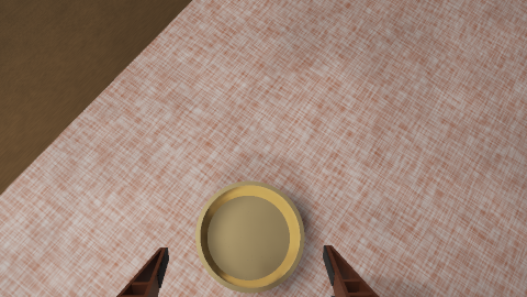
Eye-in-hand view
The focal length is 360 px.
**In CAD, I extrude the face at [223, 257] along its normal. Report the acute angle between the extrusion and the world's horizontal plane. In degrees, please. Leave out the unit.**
90

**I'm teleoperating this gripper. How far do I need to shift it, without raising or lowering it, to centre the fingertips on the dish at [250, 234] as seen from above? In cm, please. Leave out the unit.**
2

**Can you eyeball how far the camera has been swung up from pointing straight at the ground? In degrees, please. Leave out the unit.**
20

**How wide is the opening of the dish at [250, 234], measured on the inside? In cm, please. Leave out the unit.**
7

